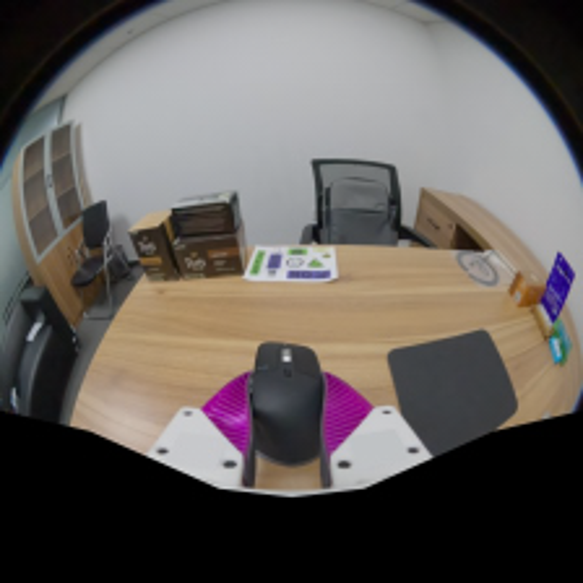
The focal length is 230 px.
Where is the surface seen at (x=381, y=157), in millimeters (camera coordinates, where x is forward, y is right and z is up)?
(1309, 627, 934)

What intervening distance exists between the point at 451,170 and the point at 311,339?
1829mm

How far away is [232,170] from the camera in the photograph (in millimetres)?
1431

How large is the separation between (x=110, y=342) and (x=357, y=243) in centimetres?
88.3

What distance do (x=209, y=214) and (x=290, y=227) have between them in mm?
1346

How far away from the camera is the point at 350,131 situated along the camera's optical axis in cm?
121.5

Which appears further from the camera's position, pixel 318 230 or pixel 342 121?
pixel 342 121

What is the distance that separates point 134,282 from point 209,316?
1884 mm

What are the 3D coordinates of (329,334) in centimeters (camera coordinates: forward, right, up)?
(36.5, 6.1, -7.2)

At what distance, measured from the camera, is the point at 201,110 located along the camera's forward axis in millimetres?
1109

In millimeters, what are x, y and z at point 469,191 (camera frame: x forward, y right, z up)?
(1164, 1327, 740)

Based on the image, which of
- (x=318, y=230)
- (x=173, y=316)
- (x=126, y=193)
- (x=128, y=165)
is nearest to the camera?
(x=173, y=316)

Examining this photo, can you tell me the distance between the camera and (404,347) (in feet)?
1.085

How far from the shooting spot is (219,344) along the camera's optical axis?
0.356 m

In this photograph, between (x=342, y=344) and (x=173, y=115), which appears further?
(x=173, y=115)

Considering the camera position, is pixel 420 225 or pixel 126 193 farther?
pixel 126 193

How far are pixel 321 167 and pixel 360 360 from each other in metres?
0.884

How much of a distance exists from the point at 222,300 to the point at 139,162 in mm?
1777

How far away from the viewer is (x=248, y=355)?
0.340m

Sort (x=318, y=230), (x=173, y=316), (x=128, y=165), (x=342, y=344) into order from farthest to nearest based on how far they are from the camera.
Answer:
(x=128, y=165) → (x=318, y=230) → (x=173, y=316) → (x=342, y=344)

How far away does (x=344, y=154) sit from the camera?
4.368ft

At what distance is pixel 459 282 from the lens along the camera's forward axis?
1.477 feet

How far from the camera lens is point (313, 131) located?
1238 millimetres
